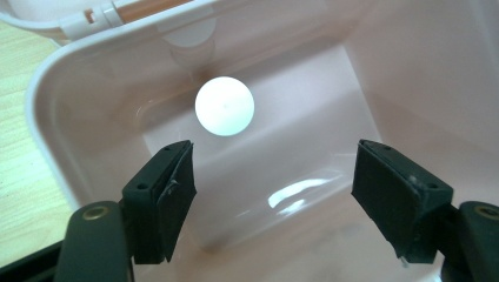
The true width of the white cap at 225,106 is 4cm.
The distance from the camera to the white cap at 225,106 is 17cm.
